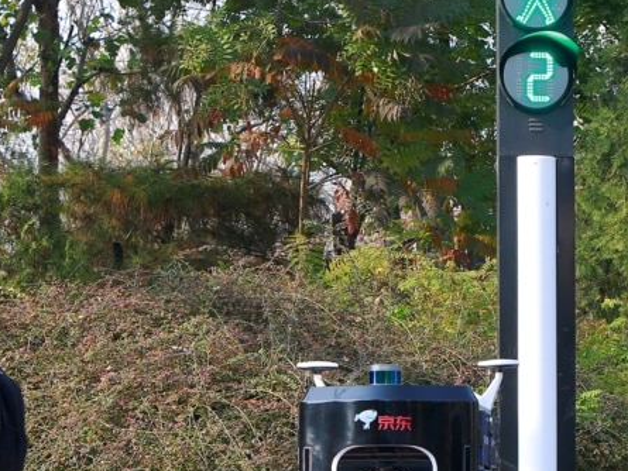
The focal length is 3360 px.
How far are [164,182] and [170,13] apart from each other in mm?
8383

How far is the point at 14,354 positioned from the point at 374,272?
4.47 metres

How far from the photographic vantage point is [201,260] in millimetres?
33251

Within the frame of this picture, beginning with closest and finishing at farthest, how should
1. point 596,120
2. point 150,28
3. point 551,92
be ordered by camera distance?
point 551,92 → point 596,120 → point 150,28

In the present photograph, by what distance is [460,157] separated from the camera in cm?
3826

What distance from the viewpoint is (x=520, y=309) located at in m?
17.9

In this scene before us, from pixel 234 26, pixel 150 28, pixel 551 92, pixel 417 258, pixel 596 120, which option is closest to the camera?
pixel 551 92

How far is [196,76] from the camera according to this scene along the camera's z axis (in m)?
36.7

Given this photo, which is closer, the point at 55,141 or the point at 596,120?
the point at 596,120

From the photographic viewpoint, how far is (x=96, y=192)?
3410cm

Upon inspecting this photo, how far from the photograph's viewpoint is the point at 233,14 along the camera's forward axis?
124 feet

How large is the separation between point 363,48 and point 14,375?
14744mm

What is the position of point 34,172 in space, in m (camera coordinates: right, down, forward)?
(-2.87, -0.64, 34.59)

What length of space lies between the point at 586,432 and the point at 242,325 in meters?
2.16

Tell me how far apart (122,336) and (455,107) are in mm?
18475

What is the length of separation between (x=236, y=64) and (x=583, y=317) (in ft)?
30.8

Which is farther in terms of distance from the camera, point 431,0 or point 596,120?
point 431,0

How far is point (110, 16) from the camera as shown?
147ft

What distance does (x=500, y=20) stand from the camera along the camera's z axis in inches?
707

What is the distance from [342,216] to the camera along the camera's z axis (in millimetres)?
38861

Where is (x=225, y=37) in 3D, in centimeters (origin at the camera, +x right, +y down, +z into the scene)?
(-90, -202, 3427)

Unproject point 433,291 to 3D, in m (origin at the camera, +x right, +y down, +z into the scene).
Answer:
(0.82, 0.38, 22.86)

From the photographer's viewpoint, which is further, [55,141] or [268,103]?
[55,141]
